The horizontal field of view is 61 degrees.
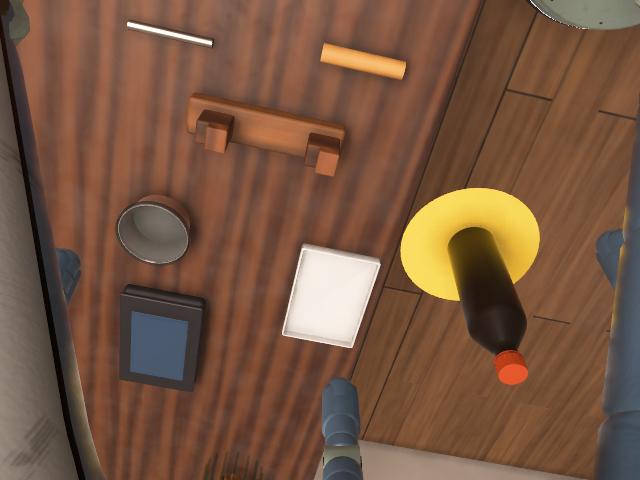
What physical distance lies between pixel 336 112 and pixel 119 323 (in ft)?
1.71

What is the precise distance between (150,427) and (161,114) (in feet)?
2.15

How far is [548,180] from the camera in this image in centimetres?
167.3

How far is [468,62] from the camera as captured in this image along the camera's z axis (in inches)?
58.66

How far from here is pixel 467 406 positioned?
225.4 cm

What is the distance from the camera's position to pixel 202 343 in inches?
37.07

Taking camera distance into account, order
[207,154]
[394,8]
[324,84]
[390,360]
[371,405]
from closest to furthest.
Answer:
[394,8] < [324,84] < [207,154] < [390,360] < [371,405]

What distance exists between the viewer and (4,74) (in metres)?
0.06

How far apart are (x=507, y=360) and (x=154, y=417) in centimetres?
73.2

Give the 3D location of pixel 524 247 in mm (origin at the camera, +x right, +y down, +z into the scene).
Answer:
(299, 11, 799)

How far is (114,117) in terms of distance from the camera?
2.363 ft

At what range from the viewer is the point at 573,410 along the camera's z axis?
2.24 meters

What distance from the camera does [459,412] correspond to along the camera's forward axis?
227.7cm

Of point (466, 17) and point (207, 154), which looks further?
point (207, 154)

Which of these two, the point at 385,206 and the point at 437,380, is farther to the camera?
the point at 437,380

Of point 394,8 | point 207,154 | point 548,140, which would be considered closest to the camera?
point 394,8

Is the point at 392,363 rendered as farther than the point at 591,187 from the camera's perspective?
Yes

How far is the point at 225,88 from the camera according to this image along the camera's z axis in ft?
2.27

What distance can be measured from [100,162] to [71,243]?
0.16 metres

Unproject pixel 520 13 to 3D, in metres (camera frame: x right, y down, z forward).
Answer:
(0.519, -0.586, 1.416)

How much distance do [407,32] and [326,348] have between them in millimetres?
526

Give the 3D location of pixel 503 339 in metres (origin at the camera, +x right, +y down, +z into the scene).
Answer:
(0.207, 0.112, 0.617)

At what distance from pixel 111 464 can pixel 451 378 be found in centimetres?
140.1
